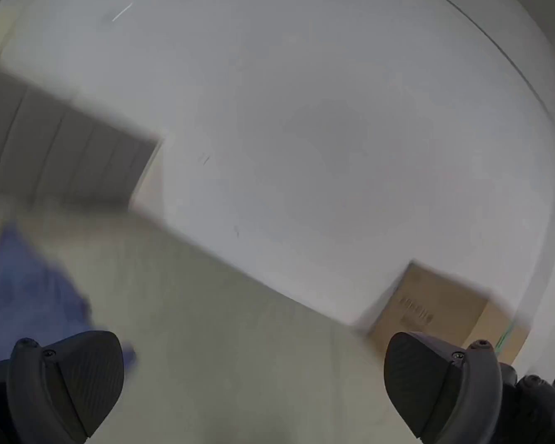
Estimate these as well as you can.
Of the point at (241, 293) and the point at (450, 133), the one with the larger depth is the point at (450, 133).
The real-world distance between the point at (429, 277) and the point at (193, 75) is approximately 159.8 cm.
The point at (216, 240) appears at a camera distance of 115.5 cm.
The range from the camera to the point at (210, 152) is 111.7 cm.
From the viewpoint of this photo, the point at (429, 277) is 98.6 cm away.
As the crow flies, the point at (216, 240) to the point at (210, 152) is 44.2 cm.
In this image, the depth of the point at (366, 268) is roughly 117.8 cm.
